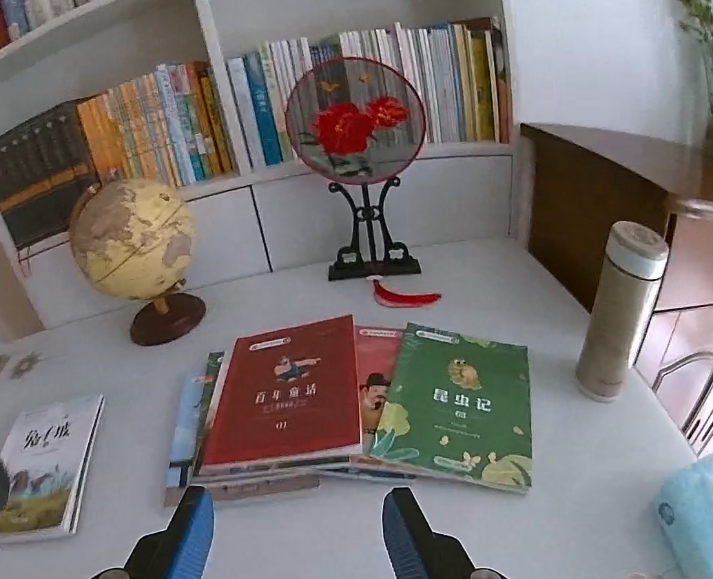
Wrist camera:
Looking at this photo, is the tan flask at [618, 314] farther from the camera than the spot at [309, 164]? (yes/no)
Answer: No.
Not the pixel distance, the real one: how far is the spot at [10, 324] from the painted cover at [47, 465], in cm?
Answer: 207.4
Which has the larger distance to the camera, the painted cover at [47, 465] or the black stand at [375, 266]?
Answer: black stand
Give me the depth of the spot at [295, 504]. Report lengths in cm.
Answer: 36.1
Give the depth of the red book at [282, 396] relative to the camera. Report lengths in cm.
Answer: 44.7
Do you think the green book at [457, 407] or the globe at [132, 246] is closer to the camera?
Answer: green book
